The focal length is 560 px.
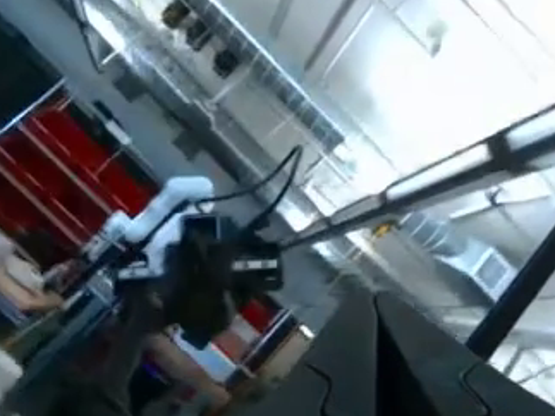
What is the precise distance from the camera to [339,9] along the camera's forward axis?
3489 millimetres

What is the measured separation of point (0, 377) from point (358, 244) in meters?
4.485

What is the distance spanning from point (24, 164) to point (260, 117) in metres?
1.886

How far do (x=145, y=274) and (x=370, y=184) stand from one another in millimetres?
3740

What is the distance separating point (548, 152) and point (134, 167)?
138.27 inches

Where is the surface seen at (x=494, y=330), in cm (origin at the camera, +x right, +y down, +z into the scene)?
(34.7, 19.7, 86.0)

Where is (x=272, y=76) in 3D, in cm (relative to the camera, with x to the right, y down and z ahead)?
(-3.1, -100.8, 433.1)

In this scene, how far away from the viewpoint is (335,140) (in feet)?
13.932

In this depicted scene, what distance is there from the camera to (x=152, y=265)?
2.033 feet

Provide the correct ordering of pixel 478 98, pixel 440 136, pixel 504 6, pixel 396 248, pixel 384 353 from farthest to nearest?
pixel 396 248, pixel 440 136, pixel 478 98, pixel 504 6, pixel 384 353

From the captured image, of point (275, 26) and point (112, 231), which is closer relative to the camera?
point (112, 231)

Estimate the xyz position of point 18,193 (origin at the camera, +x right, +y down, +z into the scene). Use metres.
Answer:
(-1.983, -0.108, 4.434)

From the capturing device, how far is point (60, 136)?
15.025 feet

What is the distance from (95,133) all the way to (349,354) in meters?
4.866

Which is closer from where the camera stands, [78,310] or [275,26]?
[78,310]

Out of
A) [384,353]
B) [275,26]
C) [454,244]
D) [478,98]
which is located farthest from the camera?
[275,26]

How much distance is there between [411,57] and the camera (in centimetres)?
331.4

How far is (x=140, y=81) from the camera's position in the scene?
488.5 centimetres

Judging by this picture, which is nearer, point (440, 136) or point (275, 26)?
point (440, 136)

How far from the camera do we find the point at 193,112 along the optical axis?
486.8cm

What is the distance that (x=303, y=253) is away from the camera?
15.469 feet

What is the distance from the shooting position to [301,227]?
4943 mm

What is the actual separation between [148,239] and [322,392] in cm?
260.3
